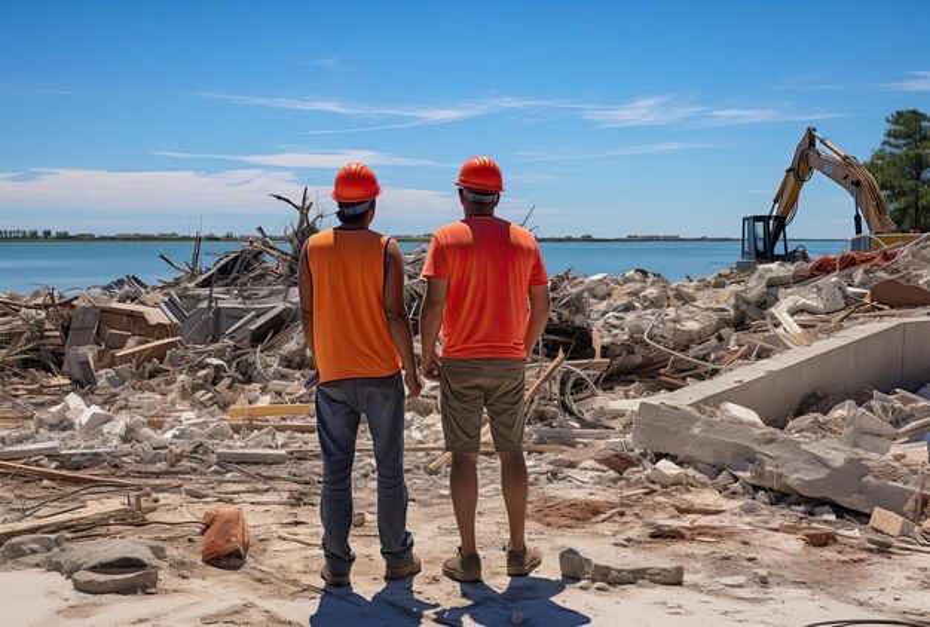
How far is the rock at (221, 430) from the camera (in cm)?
917.2
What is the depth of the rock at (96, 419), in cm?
946.9
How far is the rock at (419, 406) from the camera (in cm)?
1023.4
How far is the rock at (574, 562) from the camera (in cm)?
505.1
